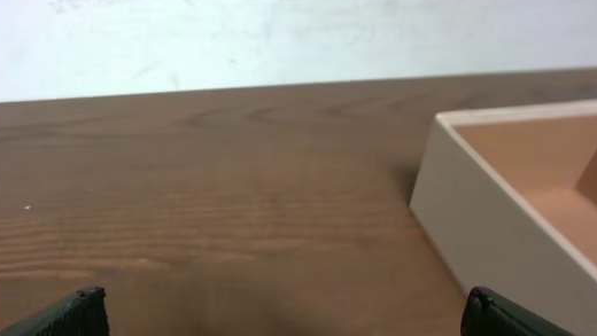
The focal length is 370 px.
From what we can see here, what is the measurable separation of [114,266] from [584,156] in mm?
438

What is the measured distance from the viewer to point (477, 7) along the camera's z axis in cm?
57.5

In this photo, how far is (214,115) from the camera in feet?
1.662

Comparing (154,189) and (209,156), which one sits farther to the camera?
(209,156)

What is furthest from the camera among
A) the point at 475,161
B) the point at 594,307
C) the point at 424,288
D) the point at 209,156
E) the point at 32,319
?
the point at 209,156

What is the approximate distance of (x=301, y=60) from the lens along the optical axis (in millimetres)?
571

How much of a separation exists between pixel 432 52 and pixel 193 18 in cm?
36.9

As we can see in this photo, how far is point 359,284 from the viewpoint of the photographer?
293mm

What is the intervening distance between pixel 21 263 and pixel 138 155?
16.7 centimetres

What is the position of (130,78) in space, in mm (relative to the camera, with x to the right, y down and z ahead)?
(-249, -132, 540)

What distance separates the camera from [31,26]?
1.564 ft

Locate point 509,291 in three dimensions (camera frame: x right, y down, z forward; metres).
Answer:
(0.134, 0.079, 0.242)

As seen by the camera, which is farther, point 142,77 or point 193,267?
point 142,77

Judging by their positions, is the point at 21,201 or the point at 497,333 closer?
the point at 497,333

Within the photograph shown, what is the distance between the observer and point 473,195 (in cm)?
26.8

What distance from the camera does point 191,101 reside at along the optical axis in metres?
0.540

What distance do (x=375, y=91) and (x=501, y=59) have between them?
9.10 inches

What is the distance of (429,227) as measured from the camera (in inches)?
13.08

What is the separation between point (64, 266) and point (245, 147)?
0.225 meters

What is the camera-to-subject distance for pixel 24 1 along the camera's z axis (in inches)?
18.08

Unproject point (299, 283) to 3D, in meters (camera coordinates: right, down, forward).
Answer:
(0.000, 0.091, 0.292)

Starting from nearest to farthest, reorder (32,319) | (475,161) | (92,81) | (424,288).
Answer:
(32,319) < (475,161) < (424,288) < (92,81)

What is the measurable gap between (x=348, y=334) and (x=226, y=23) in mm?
433
